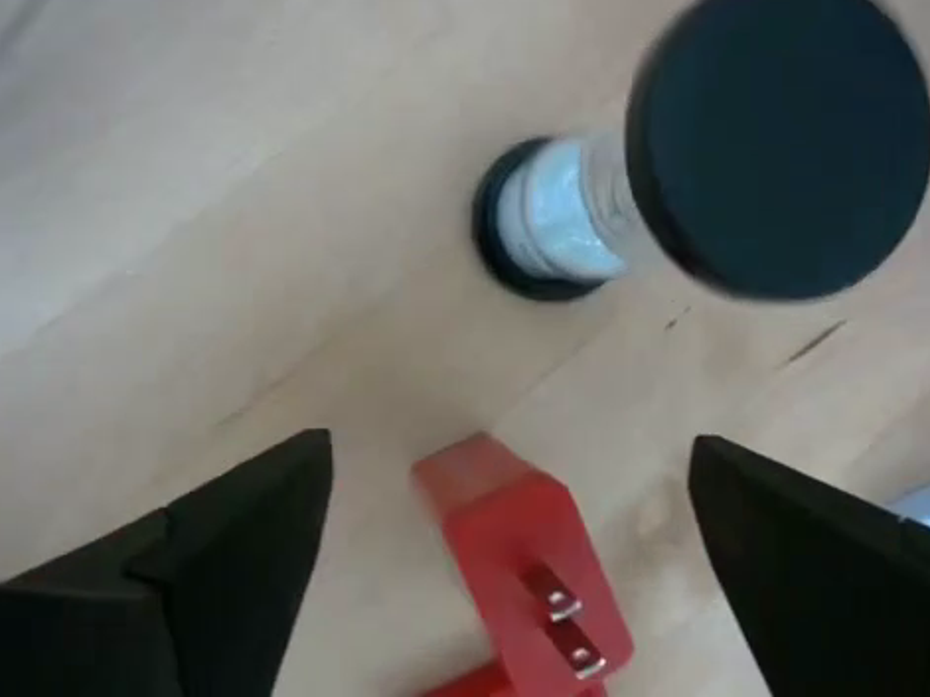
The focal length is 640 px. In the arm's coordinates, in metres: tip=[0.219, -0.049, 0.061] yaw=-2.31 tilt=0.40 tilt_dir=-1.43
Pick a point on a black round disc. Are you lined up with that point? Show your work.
Black round disc: at (782, 115)
Going straight down, the gripper lands at: (418, 406)
Error right in the image ~ 0.029 m
Error up in the image ~ 0.050 m
Image right, in the arm's axes = (cos(yaw), sin(yaw)) = (cos(-2.31), sin(-2.31)) = (-0.674, -0.739)
Image up, in the arm's axes = (-sin(yaw), cos(yaw)) = (0.739, -0.674)
Move = error right * image right + error up * image up = 0.029 * (-0.674, -0.739) + 0.050 * (0.739, -0.674) = (0.017, -0.055) m
Target = tip + move = (0.219, -0.049) + (0.017, -0.055) = (0.236, -0.104) m
Length of the move = sqrt(0.017**2 + (-0.055)**2) = 0.058 m
Lined up (within 0.02 m)? 0.058 >= 0.02, so no
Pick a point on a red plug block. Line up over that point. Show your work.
Red plug block: at (506, 512)
Going straight down, the gripper lands at: (418, 406)
Error right in the image ~ 0.006 m
Error up in the image ~ -0.015 m
Image right, in the arm's axes = (cos(yaw), sin(yaw)) = (cos(-2.31), sin(-2.31)) = (-0.674, -0.739)
Image up, in the arm's axes = (-sin(yaw), cos(yaw)) = (0.739, -0.674)
Move = error right * image right + error up * image up = 0.006 * (-0.674, -0.739) + (-0.015) * (0.739, -0.674) = (-0.015, 0.006) m
Target = tip + move = (0.219, -0.049) + (-0.015, 0.006) = (0.204, -0.043) m
Length of the move = sqrt((-0.015)**2 + 0.006**2) = 0.016 m
Already lined up (within 0.02 m)? 0.016 < 0.02, so yes
